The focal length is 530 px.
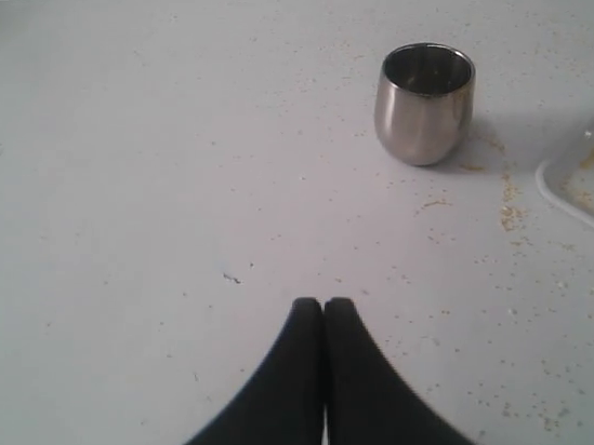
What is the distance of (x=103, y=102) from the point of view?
50.7 cm

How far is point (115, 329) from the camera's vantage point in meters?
0.345

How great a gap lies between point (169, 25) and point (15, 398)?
423 millimetres

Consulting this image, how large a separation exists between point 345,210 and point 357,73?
0.583 ft

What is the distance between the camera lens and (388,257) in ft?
1.206

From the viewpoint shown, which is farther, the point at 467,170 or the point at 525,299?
the point at 467,170

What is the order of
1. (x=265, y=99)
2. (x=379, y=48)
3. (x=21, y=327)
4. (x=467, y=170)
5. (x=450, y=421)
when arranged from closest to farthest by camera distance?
(x=450, y=421) < (x=21, y=327) < (x=467, y=170) < (x=265, y=99) < (x=379, y=48)

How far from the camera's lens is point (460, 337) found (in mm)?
326

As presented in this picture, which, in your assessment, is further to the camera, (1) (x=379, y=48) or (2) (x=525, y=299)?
(1) (x=379, y=48)

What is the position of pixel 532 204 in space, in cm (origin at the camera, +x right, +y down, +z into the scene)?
(17.4, -1.3, 39.0)

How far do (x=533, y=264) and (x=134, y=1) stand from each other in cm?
53.7

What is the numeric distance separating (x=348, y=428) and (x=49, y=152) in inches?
17.97

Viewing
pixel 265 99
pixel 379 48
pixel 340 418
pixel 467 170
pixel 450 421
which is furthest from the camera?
pixel 379 48

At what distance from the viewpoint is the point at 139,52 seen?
1.839 ft

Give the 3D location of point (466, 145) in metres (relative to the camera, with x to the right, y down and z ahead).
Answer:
(0.141, -0.064, 0.435)

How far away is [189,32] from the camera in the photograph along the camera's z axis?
581 millimetres

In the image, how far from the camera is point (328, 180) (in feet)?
1.375

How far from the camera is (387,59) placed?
38.8 cm

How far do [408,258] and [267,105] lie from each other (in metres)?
0.209

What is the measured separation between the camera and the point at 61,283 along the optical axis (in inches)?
14.61

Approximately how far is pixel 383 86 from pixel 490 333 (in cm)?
18.3

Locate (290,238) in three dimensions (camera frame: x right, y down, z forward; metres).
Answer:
(-0.005, 0.011, 0.384)

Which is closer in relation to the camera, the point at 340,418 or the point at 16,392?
the point at 340,418
